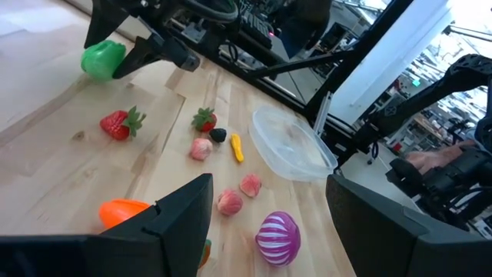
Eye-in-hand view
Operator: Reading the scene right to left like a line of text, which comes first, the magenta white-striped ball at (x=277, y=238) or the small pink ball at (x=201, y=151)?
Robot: The magenta white-striped ball
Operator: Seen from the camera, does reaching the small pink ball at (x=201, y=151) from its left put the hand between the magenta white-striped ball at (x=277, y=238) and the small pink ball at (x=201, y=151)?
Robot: No
